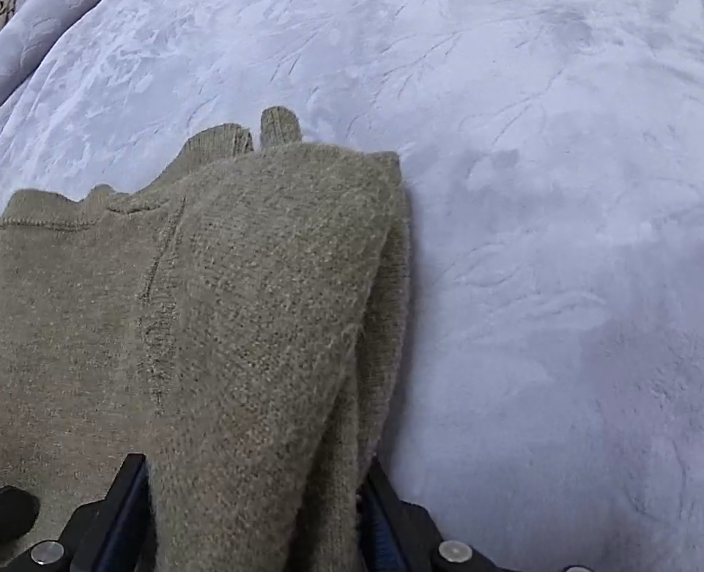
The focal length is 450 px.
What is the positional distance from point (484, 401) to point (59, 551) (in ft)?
0.360

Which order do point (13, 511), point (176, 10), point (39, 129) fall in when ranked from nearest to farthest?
1. point (13, 511)
2. point (176, 10)
3. point (39, 129)

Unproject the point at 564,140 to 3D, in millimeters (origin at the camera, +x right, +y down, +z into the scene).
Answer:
(77, -53, 142)

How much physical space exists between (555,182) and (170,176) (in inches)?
6.10

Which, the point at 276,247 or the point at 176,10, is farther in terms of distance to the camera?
the point at 176,10

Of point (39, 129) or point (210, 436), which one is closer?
point (210, 436)

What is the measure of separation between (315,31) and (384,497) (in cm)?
23.0

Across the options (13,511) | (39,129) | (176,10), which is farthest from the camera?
(39,129)

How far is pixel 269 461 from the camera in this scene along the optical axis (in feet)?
0.273

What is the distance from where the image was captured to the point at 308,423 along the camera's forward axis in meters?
0.089

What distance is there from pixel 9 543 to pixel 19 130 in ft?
1.431

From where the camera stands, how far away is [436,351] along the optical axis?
0.130 metres

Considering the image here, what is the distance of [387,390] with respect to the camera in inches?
4.38

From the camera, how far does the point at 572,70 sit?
0.154m

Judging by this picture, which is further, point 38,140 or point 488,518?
point 38,140

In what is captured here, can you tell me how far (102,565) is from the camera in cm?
5.9

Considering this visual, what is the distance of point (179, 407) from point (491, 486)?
84mm

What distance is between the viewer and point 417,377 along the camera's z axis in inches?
5.09

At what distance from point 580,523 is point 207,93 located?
264 mm

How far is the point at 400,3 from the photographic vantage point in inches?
8.24

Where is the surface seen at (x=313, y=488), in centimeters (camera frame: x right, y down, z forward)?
(-0.7, 4.3, 9.0)

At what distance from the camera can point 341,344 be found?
0.096 m

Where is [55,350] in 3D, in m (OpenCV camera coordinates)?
(-0.113, 0.022, 0.145)
